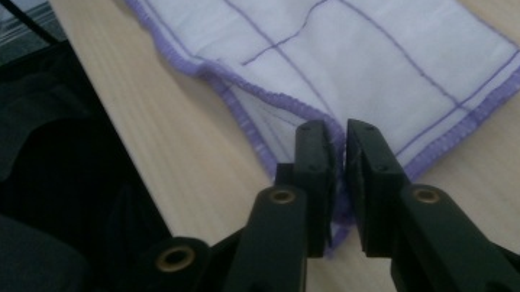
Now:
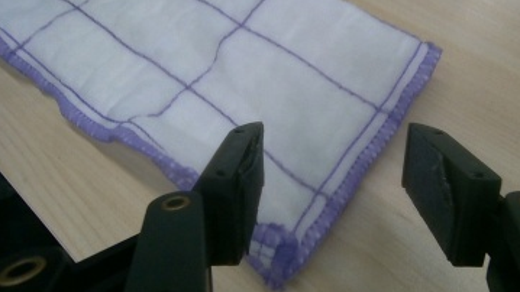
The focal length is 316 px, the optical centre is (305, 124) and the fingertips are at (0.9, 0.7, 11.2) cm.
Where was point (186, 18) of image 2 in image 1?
out of view
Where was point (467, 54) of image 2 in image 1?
out of view
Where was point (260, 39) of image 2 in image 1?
[351, 10]
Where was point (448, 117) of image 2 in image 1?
out of view
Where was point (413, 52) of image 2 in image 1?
[508, 58]
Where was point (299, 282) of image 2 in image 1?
[345, 254]
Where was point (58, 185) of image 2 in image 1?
[140, 110]
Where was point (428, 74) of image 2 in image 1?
out of view
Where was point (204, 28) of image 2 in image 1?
out of view
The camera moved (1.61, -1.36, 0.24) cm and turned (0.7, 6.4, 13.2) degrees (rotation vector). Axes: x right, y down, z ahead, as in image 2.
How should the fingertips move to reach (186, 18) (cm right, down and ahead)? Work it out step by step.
Match in image 1: out of view, so can't triangulate
Estimated depth ≈ 18.1 cm
Right of the camera = (x − centre x) × depth / focal length = (186 − 305) × 18.1 / 316 = -6.8 cm
Down from the camera = (y − centre y) × depth / focal length = (18 − 124) × 18.1 / 316 = -6.1 cm
Offset = (right, down, depth) − fingertips = (-6.8, -6.1, 18.1) − (0.9, 0.7, 11.2) = (-7.7, -6.8, 6.9) cm
Is that point where the fingertips would close? no
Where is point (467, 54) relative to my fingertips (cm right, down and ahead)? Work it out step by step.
Match in image 1: out of view, so can't triangulate
Estimated depth ≈ 16.2 cm
Right of the camera = (x − centre x) × depth / focal length = (467 − 305) × 16.2 / 316 = 8.3 cm
Down from the camera = (y − centre y) × depth / focal length = (54 − 124) × 16.2 / 316 = -3.6 cm
Offset = (right, down, depth) − fingertips = (8.3, -3.6, 16.2) − (0.9, 0.7, 11.2) = (7.4, -4.3, 5.0) cm
Is that point where the fingertips would close? no
